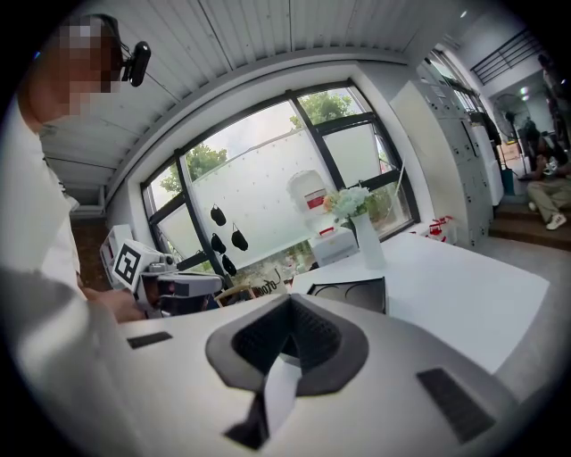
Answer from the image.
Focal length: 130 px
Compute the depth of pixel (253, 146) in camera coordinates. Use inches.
57 inches.
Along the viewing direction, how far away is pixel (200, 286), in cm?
18 centimeters.
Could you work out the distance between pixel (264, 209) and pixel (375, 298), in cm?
140 centimeters.
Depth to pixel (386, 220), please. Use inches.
65 inches.
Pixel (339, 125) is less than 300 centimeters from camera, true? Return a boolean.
True
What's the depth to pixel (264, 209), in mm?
1523 millimeters.
